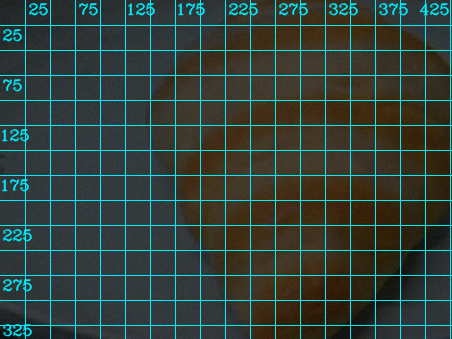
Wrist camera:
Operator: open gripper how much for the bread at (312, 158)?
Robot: 0.074 metres
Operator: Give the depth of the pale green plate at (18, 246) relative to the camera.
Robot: 0.214 metres
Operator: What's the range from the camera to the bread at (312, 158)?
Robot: 0.192 metres
